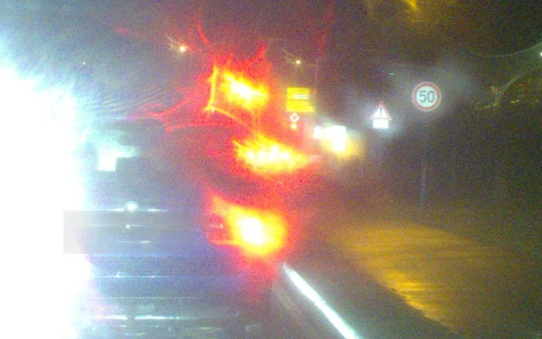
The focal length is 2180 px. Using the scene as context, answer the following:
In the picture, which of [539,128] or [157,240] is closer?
[157,240]

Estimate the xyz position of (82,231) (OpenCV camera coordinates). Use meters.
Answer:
(-1.13, 0.37, 12.98)

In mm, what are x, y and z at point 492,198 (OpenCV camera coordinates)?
(4546, 601, 44942)

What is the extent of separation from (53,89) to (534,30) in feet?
107

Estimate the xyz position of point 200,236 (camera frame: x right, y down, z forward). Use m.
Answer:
(-0.42, 0.40, 12.98)

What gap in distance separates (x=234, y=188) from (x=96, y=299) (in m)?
1.05

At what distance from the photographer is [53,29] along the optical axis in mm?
12876

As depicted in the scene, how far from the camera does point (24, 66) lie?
1289 cm

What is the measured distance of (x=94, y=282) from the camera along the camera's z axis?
12.9 m

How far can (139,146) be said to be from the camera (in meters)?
13.0

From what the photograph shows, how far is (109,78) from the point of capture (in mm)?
13013

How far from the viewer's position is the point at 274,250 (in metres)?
13.2

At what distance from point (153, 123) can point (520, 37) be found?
32.3 m

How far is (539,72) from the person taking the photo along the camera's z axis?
44605 millimetres

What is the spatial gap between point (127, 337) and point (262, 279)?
0.88 m

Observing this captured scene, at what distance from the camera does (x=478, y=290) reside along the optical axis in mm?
44891

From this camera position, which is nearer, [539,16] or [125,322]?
[125,322]

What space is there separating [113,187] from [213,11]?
3.93 feet

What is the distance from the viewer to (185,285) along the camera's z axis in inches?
509

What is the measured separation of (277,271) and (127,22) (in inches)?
68.0
